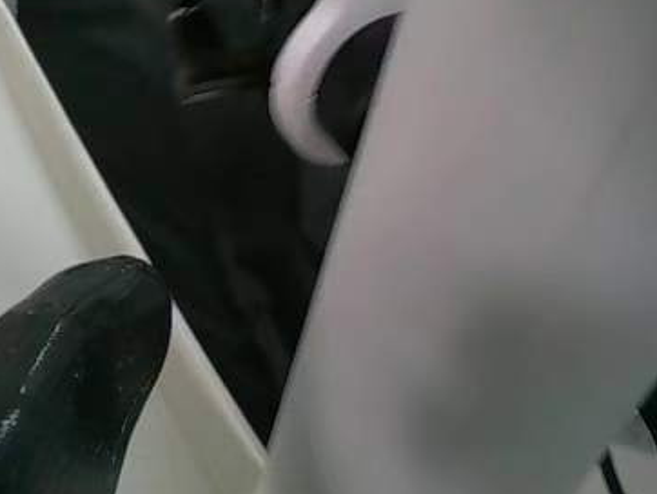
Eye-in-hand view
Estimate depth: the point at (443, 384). 0.07 m
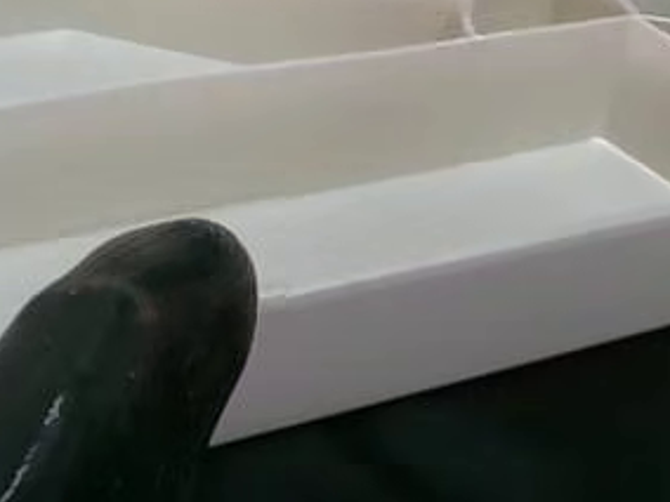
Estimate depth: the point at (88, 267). 0.09 m
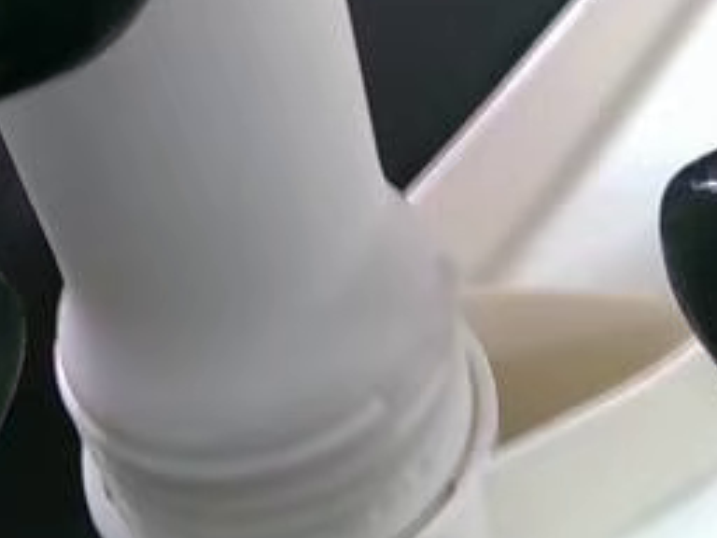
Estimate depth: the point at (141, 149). 0.11 m
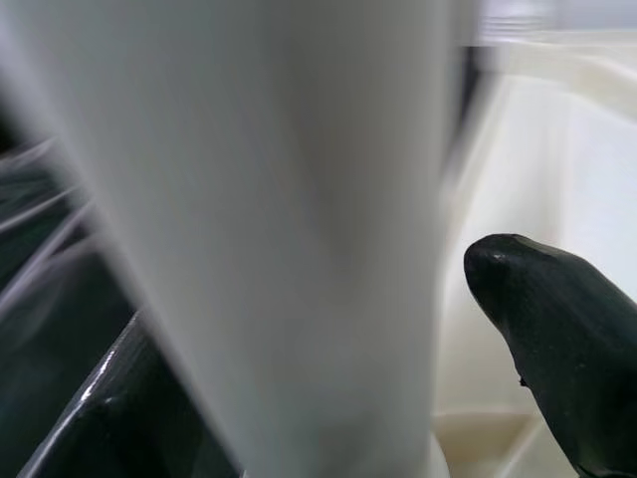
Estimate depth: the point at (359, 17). 0.05 m
